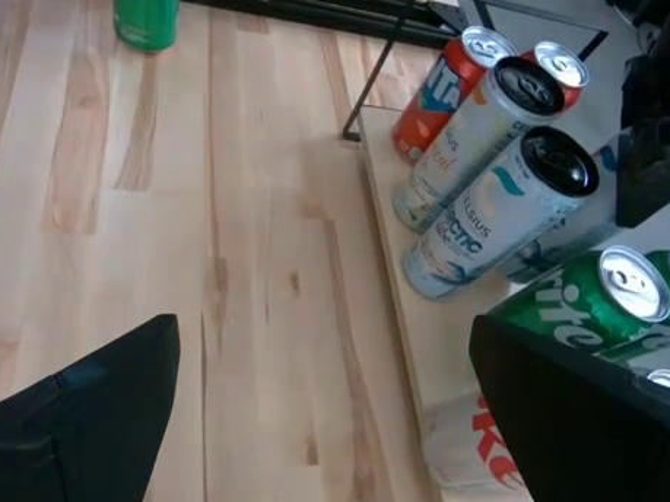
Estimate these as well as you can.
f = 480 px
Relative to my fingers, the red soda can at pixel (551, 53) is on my right.
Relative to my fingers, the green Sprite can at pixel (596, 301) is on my right.
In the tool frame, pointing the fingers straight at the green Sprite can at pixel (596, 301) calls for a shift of 18 cm to the right and 7 cm down.
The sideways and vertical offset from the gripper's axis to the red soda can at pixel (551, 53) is 21 cm to the right and 8 cm up.
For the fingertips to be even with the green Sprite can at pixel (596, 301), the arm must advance 17 cm.
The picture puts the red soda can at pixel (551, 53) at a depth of 41 cm.
